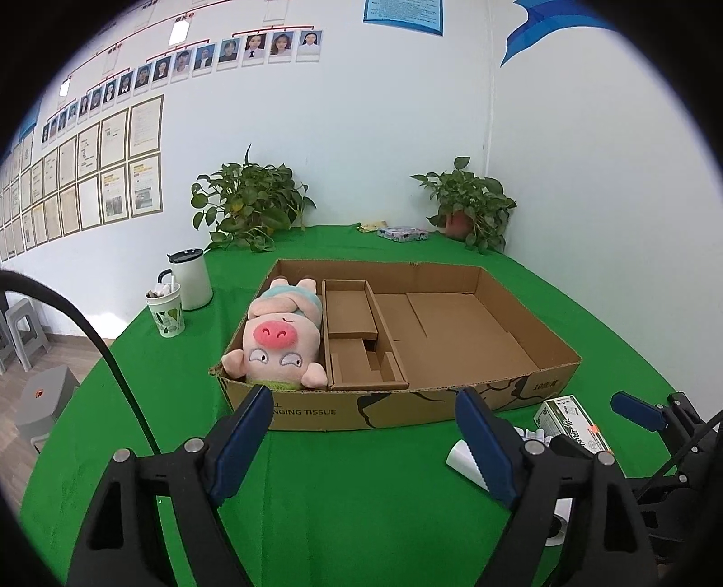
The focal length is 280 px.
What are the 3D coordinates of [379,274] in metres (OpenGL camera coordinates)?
(0.031, 0.077, -0.568)

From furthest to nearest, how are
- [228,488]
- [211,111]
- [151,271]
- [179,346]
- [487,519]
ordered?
1. [151,271]
2. [211,111]
3. [179,346]
4. [487,519]
5. [228,488]

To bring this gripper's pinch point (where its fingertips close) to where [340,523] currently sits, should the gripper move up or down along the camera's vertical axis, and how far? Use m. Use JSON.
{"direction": "down", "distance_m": 0.152}

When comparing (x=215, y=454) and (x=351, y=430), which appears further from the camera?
(x=351, y=430)

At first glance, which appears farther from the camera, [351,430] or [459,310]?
[459,310]

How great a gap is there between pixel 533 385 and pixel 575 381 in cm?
17.3

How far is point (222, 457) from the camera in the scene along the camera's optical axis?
0.067 meters

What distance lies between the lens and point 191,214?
112.4cm

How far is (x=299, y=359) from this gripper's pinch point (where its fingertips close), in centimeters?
16.9

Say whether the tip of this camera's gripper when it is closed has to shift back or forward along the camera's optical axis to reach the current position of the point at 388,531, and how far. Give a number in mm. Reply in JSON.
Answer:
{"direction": "forward", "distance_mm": 58}

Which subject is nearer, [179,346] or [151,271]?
[179,346]

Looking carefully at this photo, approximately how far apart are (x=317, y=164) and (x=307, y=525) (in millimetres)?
1262

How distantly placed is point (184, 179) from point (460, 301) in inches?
52.68

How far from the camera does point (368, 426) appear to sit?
0.943ft

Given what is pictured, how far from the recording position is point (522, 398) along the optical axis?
307mm

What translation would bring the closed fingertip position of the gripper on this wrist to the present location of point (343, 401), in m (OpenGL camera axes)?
(-0.019, -0.049, -0.123)

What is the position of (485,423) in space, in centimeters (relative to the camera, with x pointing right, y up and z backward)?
(4.2, -3.9, -8.5)

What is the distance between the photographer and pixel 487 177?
1.071 metres

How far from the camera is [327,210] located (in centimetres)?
121.2

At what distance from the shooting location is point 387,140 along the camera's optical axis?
1083 mm

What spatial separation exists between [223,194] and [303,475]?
3.468ft

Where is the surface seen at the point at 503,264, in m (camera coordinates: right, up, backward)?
(0.515, 0.176, -0.926)

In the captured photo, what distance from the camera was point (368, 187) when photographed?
1.183 meters

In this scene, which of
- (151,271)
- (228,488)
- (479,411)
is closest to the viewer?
(228,488)

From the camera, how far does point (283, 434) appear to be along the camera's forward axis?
27.5cm

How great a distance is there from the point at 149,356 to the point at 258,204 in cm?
72.5

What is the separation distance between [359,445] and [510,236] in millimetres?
1100
